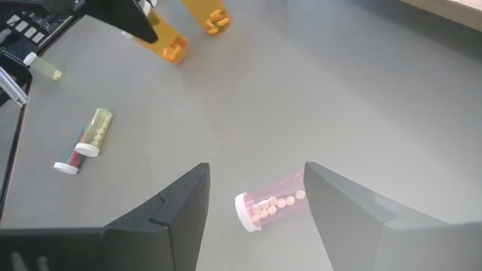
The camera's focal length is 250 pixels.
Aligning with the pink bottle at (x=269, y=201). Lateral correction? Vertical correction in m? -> right by 0.009 and down by 0.047
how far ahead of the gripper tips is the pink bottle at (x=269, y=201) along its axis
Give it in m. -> 0.048
